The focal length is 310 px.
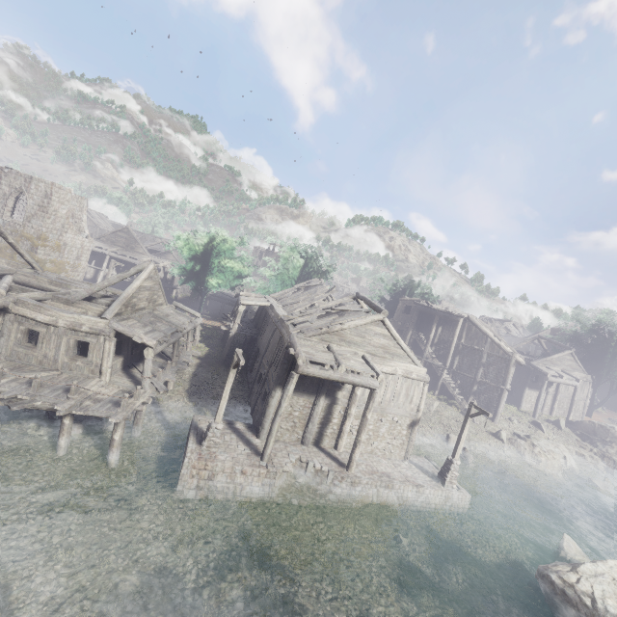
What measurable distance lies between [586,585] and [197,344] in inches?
1049

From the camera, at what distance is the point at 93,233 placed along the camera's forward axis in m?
62.3

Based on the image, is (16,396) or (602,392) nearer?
(16,396)

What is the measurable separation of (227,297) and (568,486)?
40118mm

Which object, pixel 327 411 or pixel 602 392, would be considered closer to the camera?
pixel 327 411

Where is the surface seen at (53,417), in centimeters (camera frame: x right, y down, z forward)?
(-1230, 528, 1488)

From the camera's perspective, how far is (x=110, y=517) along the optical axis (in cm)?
1131

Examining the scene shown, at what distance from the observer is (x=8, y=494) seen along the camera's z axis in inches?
437

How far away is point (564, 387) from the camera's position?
37.1 metres

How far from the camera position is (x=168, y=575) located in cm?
982

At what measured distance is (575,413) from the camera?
37719mm

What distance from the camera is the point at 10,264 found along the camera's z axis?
904 inches

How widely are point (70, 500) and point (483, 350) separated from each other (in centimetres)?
3320

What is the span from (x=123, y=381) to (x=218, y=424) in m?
6.30

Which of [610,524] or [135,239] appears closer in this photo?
[610,524]

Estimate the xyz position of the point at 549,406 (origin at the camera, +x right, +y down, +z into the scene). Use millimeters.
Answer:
(28817, 11676, 36812)

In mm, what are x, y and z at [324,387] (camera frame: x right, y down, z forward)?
(887, 4381, 17203)

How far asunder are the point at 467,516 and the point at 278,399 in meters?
12.2

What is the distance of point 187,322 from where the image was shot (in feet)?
73.1

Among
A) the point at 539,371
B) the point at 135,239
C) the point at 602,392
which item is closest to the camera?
the point at 539,371

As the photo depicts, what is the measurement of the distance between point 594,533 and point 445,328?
19.1 metres

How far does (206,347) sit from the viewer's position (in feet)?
87.9

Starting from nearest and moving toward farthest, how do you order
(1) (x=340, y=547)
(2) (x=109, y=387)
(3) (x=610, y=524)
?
(1) (x=340, y=547), (2) (x=109, y=387), (3) (x=610, y=524)
